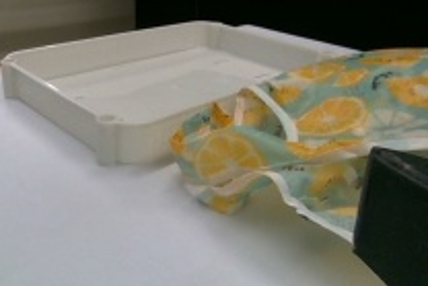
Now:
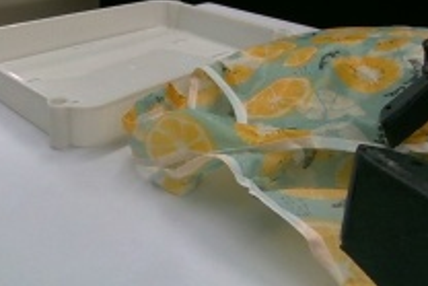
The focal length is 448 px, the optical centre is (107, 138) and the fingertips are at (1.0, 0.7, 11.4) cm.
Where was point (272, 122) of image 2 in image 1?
[324, 139]
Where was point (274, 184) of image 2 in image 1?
[324, 203]
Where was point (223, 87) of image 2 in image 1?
[272, 106]
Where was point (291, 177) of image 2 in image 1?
[342, 198]
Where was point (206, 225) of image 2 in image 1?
[255, 245]
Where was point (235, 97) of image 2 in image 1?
[285, 115]
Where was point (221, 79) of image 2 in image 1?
[269, 98]
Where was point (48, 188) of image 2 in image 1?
[95, 203]
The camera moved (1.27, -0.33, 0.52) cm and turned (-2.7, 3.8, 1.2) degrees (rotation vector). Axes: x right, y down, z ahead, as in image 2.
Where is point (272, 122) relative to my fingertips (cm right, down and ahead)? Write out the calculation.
In image 1: (324, 139)
Lens distortion: small
With the camera's turn undone = (324, 139) rotated by (2.7, -3.8, -1.2) degrees = (288, 114)
Parallax in x = 288 - 272 = 16 px
Pixels from centre = 288 - 107 = 181 px
Depth = (focal length * move right - pixels from centre * move ahead) / parallax = (448 * 1.27 - 181 * 0.52) / 16 = (568.96 - 94.12) / 16 = 474.84 / 16 = 29.7 cm
Right of the camera = (x - centre x) * depth / focal length = (272 - 107) * 29.7 / 448 = 10.9 cm
Down from the camera = (y - centre y) * depth / focal length = (122 - 138) * 29.7 / 448 = -1.1 cm
From the fingertips = (right, down, depth) - fingertips = (10.9, -1.1, 29.7) - (1.0, 0.7, 11.4) = (9.9, -1.8, 18.3) cm
Between the fingers? no
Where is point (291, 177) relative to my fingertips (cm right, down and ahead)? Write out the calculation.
In image 1: (342, 198)
Lens distortion: small, but there's too little parallax to triangulate reliably
Depth ≈ 26.4 cm
Right of the camera = (x - centre x) * depth / focal length = (291 - 107) * 26.4 / 448 = 10.8 cm
Down from the camera = (y - centre y) * depth / focal length = (177 - 138) * 26.4 / 448 = 2.3 cm
From the fingertips = (right, down, depth) - fingertips = (10.8, 2.3, 26.4) - (1.0, 0.7, 11.4) = (9.8, 1.6, 15.0) cm
Between the fingers? no
